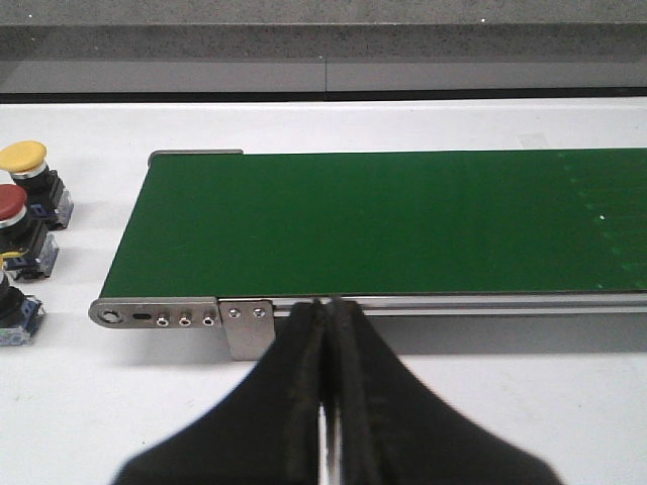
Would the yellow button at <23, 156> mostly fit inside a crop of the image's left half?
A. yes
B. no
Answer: A.
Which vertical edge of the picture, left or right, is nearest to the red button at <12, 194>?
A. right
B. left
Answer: B.
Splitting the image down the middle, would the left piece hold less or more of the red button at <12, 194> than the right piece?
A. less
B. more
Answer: B.
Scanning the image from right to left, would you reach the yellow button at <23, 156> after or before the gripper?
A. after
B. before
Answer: A.
